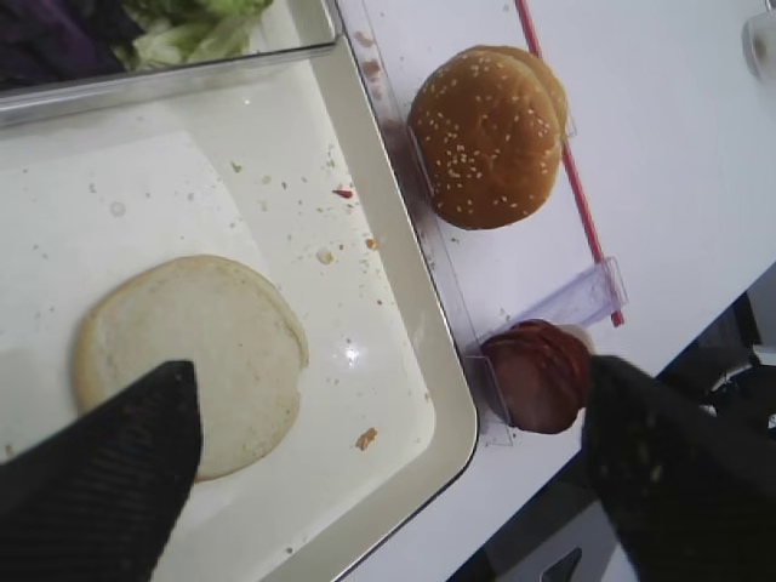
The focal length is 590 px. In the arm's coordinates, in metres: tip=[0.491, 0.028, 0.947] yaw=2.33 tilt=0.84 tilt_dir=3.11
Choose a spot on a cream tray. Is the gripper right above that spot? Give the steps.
Cream tray: at (363, 302)
Going straight down, the gripper lands at: (146, 387)
Gap right in the image ≈ 0.104 m
Gap up in the image ≈ 0.040 m
Image right, in the arm's axes = (cos(yaw), sin(yaw)) = (cos(2.33), sin(2.33)) = (-0.688, 0.725)
Image up, in the arm's axes = (-sin(yaw), cos(yaw)) = (-0.725, -0.688)
Move = gap right × image right + gap up × image up = 0.104 × (-0.688, 0.725) + 0.040 × (-0.725, -0.688) = (-0.101, 0.048) m
Target = tip + move = (0.491, 0.028) + (-0.101, 0.048) = (0.390, 0.076) m
Length of the move = √((-0.101)² + 0.048²) = 0.112 m
Lined up (within 0.02 m)? 0.112 ≥ 0.02, so no
